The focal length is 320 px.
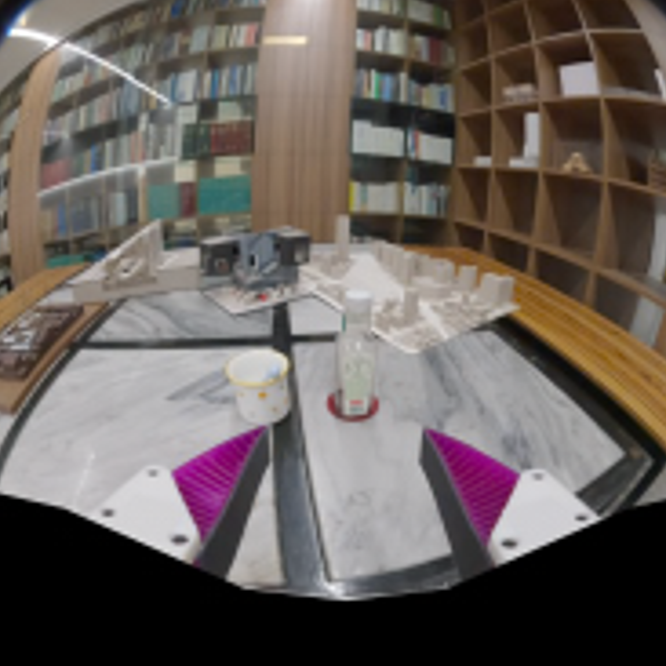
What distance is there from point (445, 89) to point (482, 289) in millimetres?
2272

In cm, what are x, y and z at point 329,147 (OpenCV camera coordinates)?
(-4.0, -143.0, 216.8)

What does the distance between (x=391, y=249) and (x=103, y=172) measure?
8.141ft

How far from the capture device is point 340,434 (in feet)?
1.579

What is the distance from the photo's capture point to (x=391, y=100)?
6.716 feet

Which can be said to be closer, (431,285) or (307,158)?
(431,285)

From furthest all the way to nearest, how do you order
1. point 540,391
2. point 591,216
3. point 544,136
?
1. point 591,216
2. point 544,136
3. point 540,391

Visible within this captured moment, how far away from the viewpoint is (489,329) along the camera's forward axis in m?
0.827

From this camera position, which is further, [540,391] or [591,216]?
[591,216]

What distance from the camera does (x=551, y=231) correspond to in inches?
63.33

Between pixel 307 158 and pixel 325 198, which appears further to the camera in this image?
pixel 325 198

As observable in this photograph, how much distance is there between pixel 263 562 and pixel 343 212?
8.116 ft

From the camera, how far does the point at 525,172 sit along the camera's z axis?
5.412 ft

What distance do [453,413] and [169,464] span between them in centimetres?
47.2

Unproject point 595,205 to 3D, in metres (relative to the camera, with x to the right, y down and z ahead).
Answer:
(1.744, -0.817, 1.429)

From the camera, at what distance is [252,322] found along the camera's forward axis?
83.8 cm

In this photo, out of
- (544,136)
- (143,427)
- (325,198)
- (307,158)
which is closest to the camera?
(143,427)

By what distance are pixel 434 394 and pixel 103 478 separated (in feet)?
1.944

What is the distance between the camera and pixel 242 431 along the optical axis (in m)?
0.477

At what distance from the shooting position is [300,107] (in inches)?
77.79

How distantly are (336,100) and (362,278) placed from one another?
187.4 centimetres

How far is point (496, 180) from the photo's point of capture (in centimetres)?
193.5

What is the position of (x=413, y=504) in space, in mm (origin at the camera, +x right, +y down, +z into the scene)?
(100, 223, 360)
